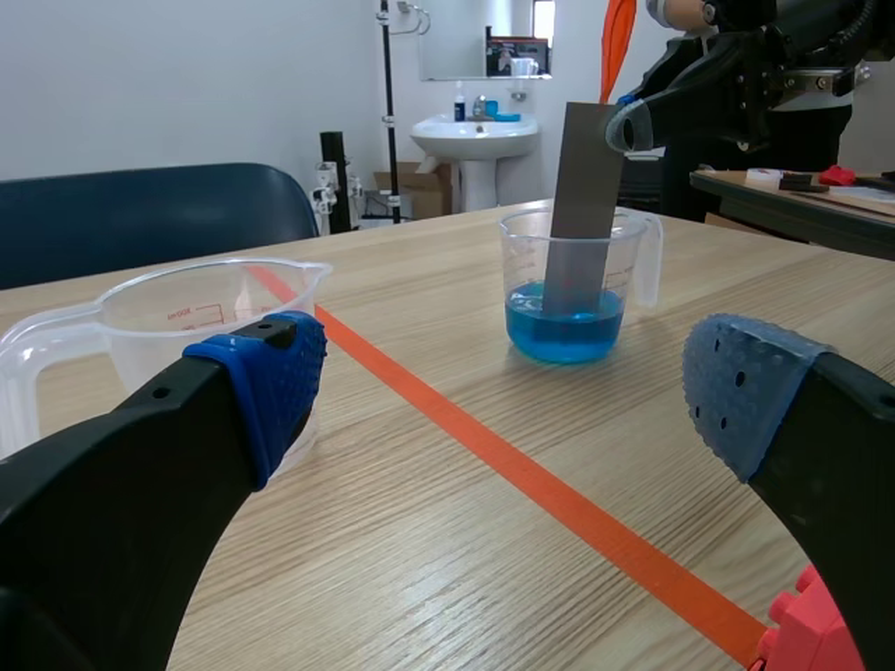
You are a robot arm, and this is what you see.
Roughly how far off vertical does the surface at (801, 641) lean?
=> 2 deg
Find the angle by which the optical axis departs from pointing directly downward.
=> 66 deg
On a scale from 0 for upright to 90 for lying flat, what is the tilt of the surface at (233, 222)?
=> 38 deg
